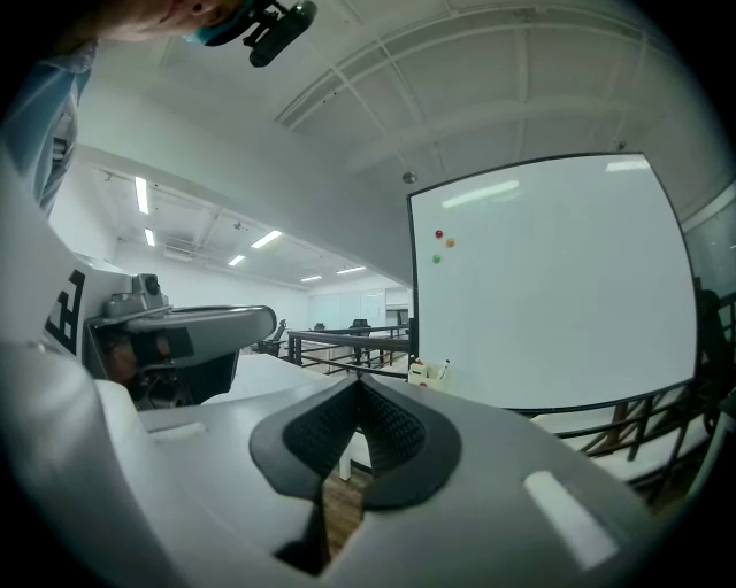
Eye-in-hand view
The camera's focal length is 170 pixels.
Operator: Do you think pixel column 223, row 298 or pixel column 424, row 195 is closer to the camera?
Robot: Pixel column 424, row 195
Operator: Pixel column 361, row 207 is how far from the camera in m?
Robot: 2.83 m
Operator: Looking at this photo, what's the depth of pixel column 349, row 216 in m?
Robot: 2.62 m
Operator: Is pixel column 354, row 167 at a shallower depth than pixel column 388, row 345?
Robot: No
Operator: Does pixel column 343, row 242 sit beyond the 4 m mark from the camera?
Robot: No
